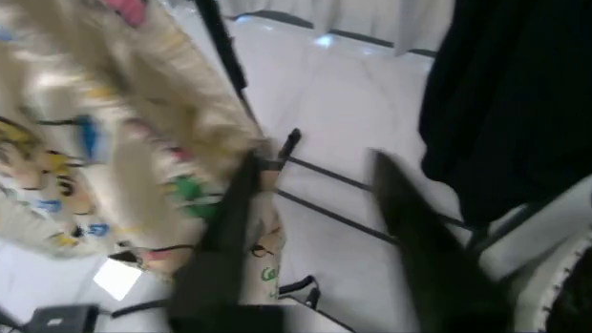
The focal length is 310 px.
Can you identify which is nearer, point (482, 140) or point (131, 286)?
point (482, 140)

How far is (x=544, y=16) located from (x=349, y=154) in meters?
0.88

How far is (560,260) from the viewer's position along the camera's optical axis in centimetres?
53.1

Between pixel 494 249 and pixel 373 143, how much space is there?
53.0 cm

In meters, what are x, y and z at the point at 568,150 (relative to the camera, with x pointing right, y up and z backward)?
(0.327, 0.019, -0.372)

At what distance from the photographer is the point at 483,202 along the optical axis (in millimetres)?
562

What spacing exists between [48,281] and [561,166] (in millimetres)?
1491

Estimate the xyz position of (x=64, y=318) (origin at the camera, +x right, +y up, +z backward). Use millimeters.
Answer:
(-765, -502, -998)

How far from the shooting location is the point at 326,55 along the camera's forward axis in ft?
4.81

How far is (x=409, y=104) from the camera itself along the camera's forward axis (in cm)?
126.4

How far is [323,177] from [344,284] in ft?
1.26

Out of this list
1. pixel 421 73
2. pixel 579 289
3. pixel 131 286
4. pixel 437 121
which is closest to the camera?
pixel 437 121

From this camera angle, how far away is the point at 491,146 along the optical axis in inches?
18.39

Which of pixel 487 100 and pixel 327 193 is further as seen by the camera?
pixel 327 193

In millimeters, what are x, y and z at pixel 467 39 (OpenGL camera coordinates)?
(266, 197, -482)

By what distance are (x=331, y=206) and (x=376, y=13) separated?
873mm

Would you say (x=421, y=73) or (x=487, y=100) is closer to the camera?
(x=487, y=100)

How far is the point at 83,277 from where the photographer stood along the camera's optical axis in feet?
3.55

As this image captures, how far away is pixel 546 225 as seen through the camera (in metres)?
0.99

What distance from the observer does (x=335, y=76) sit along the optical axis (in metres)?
1.40

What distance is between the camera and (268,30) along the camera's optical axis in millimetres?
1623

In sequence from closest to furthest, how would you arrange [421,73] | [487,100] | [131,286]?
[487,100] → [131,286] → [421,73]

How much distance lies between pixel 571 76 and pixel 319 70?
1.17 m
